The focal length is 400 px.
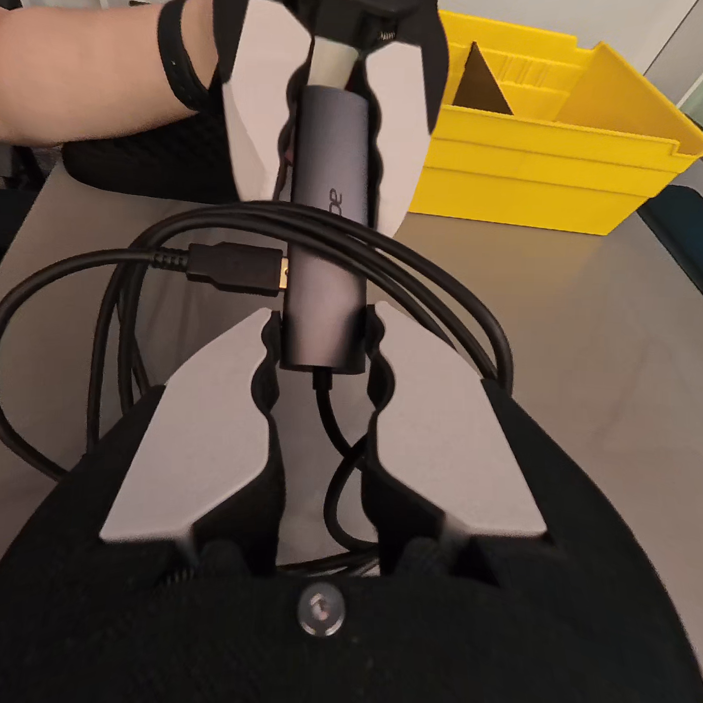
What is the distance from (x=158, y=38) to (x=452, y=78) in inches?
13.18

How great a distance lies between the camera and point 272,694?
0.045 m

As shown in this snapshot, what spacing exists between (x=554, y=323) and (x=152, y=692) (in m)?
0.341

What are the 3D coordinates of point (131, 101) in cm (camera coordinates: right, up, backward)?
(-15.0, 17.1, -25.2)

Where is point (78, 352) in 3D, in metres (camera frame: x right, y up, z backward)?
(-0.165, 0.000, -0.228)

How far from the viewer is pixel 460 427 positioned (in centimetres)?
8.4

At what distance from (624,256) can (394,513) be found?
1.406ft

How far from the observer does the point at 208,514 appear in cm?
6.5

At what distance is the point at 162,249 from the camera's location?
0.124 metres

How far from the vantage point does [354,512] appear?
0.216m

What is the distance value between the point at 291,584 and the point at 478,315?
0.317ft

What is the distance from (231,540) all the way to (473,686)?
0.042m

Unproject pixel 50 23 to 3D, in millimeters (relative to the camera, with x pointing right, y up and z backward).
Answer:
(-198, 215, -236)

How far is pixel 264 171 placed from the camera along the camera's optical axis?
0.137m

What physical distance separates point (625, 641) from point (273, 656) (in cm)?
4.4

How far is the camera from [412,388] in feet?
0.305

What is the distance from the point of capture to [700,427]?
299mm

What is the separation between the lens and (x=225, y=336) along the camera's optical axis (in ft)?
0.354
